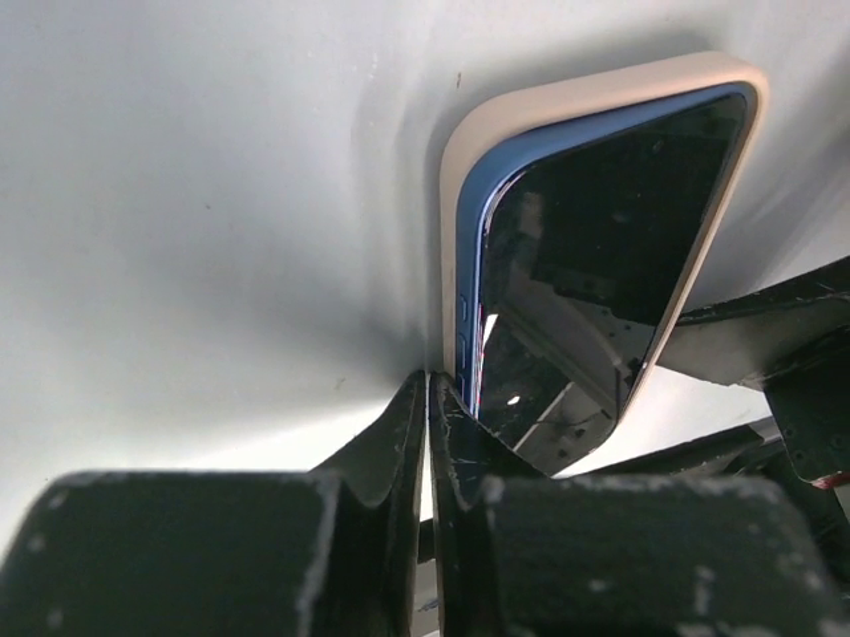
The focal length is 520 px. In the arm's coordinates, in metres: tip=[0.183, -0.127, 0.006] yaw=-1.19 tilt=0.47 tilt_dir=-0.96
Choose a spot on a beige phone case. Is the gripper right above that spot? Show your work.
Beige phone case: pixel (511, 113)
Going straight down, the gripper lands at: (422, 382)
Offset right in the image ≈ 0.014 m
Offset up in the image ≈ 0.081 m
Image right, in the arm's axes = (cos(yaw), sin(yaw)) = (cos(-1.19), sin(-1.19)) = (0.372, -0.928)
Image up, in the arm's axes = (-sin(yaw), cos(yaw)) = (0.928, 0.372)
Move = offset right × image right + offset up × image up = 0.014 × (0.372, -0.928) + 0.081 × (0.928, 0.372) = (0.080, 0.017) m
Goal = tip + move = (0.183, -0.127) + (0.080, 0.017) = (0.263, -0.110) m
Length of the move = √(0.080² + 0.017²) = 0.082 m
Lined up (within 0.02 m)? 0.082 ≥ 0.02, so no
